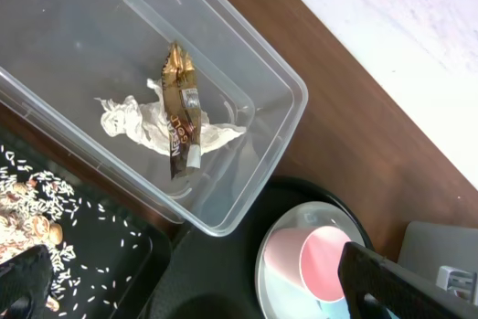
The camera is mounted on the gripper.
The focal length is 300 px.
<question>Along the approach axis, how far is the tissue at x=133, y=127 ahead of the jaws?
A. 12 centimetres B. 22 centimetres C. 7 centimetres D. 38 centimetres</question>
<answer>B</answer>
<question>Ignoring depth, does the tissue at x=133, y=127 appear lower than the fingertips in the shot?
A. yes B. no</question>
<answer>B</answer>
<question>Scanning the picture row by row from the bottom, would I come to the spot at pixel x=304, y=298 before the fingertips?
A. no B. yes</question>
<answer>B</answer>
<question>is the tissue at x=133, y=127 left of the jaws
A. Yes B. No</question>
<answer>A</answer>
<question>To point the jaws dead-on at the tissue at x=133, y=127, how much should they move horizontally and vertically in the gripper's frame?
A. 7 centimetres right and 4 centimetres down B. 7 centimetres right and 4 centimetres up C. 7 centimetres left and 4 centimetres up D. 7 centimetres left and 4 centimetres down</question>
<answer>D</answer>
